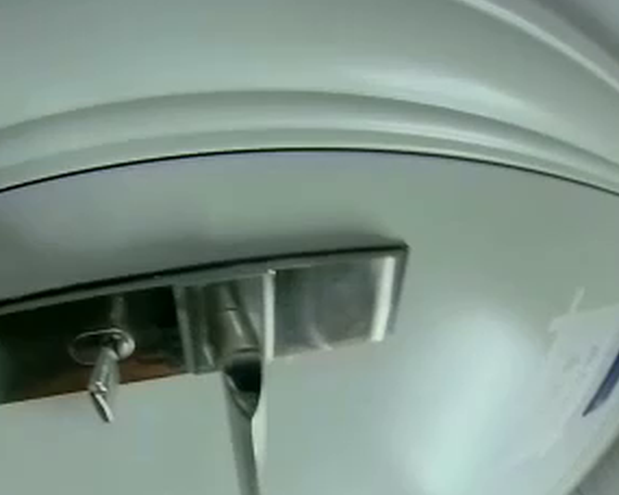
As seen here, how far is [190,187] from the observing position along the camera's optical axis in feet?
0.56

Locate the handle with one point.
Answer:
(237, 381)

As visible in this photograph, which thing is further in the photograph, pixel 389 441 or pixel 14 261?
pixel 389 441

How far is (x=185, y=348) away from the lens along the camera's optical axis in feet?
0.58

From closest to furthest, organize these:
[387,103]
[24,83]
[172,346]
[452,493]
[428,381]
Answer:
[24,83] → [172,346] → [387,103] → [428,381] → [452,493]

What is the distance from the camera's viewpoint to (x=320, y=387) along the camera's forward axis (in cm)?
25.6

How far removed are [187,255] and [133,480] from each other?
0.22 meters

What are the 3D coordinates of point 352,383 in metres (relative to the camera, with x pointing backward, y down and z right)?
(-0.268, 0.114, 0.041)

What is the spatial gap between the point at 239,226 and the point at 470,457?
48.2cm

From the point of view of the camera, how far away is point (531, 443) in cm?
50.0

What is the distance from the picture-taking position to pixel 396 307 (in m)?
0.25

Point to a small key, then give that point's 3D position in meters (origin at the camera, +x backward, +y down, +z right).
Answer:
[103,370], at (-0.144, 0.061, -0.110)

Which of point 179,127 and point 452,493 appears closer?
point 179,127

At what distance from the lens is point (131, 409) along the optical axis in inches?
7.63

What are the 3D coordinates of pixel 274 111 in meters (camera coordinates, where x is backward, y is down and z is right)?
(-0.176, -0.071, -0.016)

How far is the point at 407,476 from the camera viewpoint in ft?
1.22

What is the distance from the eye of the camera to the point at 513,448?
0.47m

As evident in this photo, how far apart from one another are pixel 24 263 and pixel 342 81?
0.20 m

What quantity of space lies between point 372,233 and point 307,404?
0.15 metres
